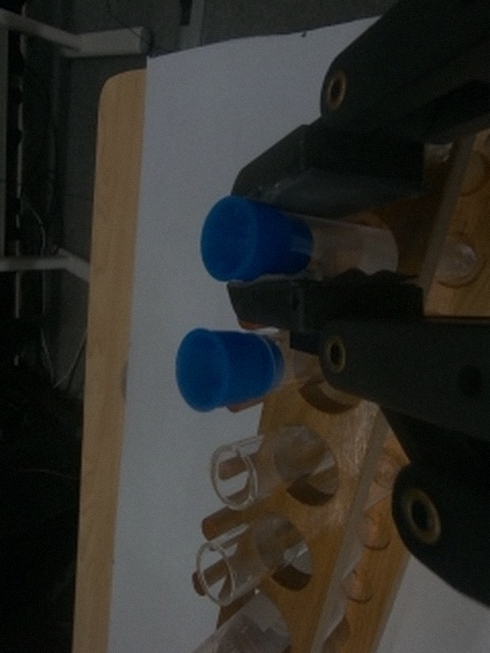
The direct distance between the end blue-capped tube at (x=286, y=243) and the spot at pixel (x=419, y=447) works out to 4.1cm.
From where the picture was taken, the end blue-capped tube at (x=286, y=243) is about 8.3cm away.
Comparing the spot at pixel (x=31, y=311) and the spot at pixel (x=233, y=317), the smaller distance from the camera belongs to the spot at pixel (x=233, y=317).
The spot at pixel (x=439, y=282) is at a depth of 16.0cm.
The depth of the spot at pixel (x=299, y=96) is 20.5cm.
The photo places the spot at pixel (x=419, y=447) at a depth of 6.4cm.
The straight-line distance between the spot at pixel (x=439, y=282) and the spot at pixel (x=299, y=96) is 11.3cm.
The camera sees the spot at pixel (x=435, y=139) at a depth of 7.2cm.
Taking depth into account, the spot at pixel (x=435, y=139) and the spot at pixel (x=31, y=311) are 211.8cm apart.
